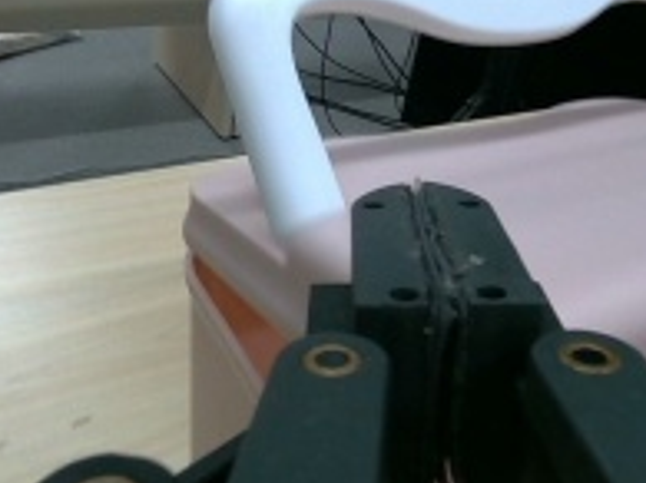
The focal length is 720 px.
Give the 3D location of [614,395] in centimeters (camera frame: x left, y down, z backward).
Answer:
(-2.6, 1.4, -6.4)

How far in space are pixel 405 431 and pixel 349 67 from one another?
2159mm

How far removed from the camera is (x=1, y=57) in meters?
2.149

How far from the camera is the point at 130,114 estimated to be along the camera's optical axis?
1.945 metres

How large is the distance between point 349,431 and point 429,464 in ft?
0.086

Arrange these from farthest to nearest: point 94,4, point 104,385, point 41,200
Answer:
point 94,4 > point 41,200 > point 104,385

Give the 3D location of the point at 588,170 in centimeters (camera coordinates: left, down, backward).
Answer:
(-7.6, -2.0, -20.2)

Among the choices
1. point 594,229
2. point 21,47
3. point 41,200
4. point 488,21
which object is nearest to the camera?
point 594,229

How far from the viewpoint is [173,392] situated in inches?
13.86

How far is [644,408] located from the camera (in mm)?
62

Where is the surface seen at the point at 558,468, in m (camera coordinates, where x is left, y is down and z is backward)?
(-0.021, 0.020, -0.063)

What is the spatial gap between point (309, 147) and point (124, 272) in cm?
29.0

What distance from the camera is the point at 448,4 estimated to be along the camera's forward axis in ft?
0.609

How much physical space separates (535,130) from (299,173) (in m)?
0.120

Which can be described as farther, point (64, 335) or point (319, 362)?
point (64, 335)

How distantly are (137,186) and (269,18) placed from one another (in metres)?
0.360

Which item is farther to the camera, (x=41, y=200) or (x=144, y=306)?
(x=41, y=200)

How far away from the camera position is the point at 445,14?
0.186 m

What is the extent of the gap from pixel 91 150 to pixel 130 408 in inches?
59.93

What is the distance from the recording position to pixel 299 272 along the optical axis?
148mm

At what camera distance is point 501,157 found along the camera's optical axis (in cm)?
21.6

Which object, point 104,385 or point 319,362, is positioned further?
point 104,385

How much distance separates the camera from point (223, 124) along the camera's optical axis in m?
1.844
